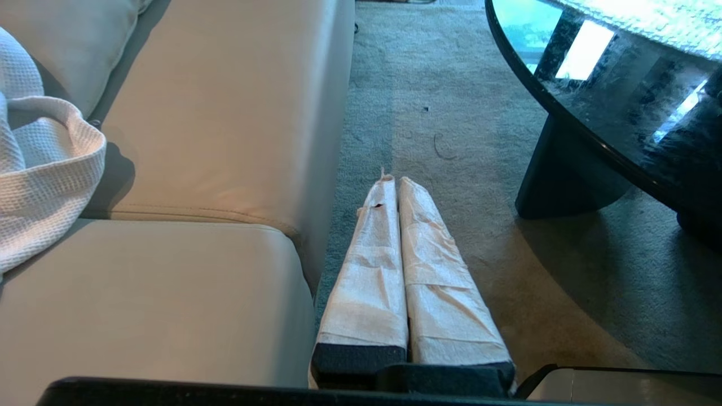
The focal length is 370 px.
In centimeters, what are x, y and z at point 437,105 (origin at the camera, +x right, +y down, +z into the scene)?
(22.7, -31.2, 107.1)

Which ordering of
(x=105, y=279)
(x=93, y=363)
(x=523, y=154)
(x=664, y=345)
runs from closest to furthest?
(x=93, y=363) → (x=105, y=279) → (x=664, y=345) → (x=523, y=154)

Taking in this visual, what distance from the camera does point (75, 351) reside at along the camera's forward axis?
278mm

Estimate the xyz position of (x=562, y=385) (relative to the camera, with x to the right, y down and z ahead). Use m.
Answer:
(0.240, 0.206, 0.430)

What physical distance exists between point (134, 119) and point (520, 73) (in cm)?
47.5

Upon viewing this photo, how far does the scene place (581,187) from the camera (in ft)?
2.488

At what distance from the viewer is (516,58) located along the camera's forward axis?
481mm

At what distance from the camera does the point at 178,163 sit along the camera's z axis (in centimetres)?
38.7

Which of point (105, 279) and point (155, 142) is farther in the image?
point (155, 142)

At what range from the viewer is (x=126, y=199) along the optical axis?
0.372m

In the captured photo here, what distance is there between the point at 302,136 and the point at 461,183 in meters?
0.587

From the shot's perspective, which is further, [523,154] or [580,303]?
[523,154]

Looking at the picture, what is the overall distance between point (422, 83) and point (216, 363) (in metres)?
1.040

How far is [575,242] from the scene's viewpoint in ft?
2.700

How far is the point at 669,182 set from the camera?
366 mm

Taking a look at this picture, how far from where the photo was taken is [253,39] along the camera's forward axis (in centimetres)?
49.2

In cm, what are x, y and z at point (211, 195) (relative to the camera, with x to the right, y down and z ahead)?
(-15.1, -1.6, 37.0)

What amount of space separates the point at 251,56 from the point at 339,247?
1.496ft

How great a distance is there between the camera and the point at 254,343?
29.3cm

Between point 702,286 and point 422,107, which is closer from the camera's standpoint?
point 702,286

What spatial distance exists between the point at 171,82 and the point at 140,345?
1.011 ft

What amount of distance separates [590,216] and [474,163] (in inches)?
11.71

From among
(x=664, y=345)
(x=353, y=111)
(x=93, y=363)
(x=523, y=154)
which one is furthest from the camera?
(x=353, y=111)
